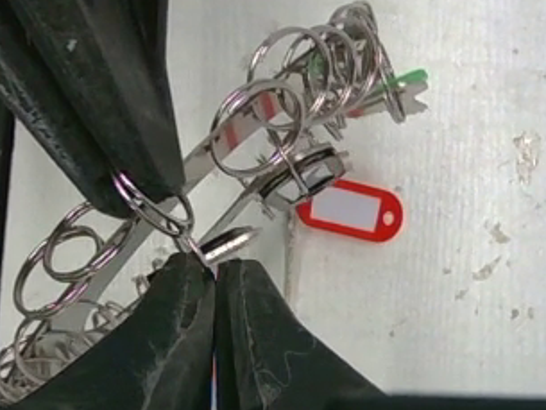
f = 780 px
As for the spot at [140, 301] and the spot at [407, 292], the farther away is the spot at [407, 292].
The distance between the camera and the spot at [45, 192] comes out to 0.348 m.
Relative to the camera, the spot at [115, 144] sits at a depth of 0.131 m.
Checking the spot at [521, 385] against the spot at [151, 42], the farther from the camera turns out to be the spot at [521, 385].
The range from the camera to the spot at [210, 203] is 0.338 m.
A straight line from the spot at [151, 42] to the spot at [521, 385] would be 0.238 m long.
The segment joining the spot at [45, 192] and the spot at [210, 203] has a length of 0.077 m.
